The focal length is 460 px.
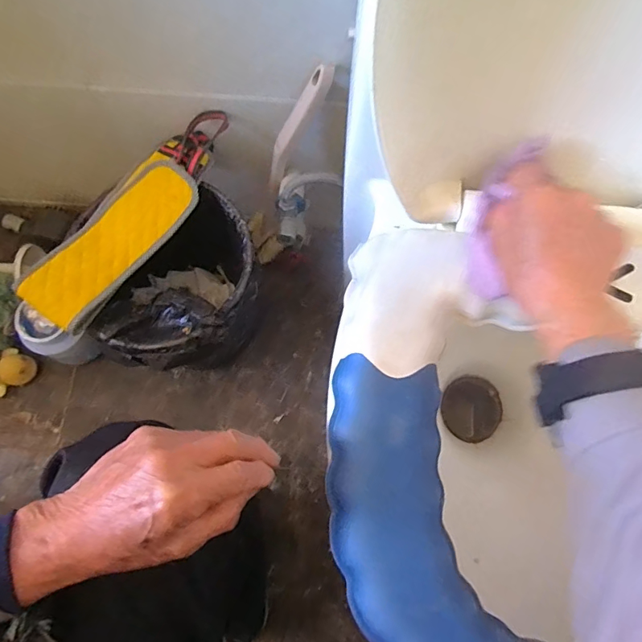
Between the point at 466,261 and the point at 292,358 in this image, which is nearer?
the point at 466,261

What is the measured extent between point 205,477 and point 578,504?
0.222 m

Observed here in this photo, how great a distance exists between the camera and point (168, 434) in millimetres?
320

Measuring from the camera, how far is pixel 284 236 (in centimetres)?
64.4

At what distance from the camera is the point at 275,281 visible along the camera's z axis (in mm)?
837

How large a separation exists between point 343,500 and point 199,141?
1.686 feet

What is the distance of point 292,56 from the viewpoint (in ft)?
1.750

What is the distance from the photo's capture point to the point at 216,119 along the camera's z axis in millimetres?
609

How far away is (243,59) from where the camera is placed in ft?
1.840

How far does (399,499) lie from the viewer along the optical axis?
1.161 ft

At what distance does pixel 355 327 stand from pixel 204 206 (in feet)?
1.592

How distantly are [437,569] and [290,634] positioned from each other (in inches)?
18.43

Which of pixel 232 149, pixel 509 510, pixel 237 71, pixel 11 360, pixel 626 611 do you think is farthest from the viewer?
pixel 11 360

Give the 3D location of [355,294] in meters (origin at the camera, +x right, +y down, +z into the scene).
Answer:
(0.031, -0.024, 0.415)

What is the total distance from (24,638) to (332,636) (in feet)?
1.776

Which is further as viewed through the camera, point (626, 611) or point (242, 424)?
point (242, 424)

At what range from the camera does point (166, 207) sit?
60.1 cm

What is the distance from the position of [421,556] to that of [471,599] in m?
0.051

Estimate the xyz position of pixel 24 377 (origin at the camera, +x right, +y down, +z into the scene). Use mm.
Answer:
(-497, 95, 775)

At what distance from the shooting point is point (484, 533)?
1.642 feet

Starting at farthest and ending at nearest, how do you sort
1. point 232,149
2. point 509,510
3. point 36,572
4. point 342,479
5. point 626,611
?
point 232,149 → point 509,510 → point 342,479 → point 36,572 → point 626,611

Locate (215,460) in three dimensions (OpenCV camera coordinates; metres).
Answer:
(-0.071, 0.093, 0.308)
